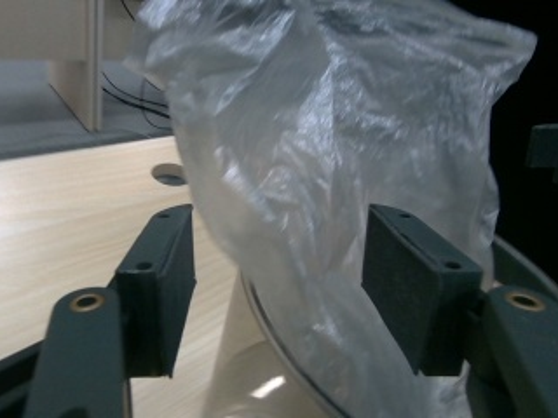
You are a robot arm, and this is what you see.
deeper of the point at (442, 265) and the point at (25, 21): The point at (25, 21)
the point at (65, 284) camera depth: 11.6 inches
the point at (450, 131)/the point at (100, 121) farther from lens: The point at (100, 121)
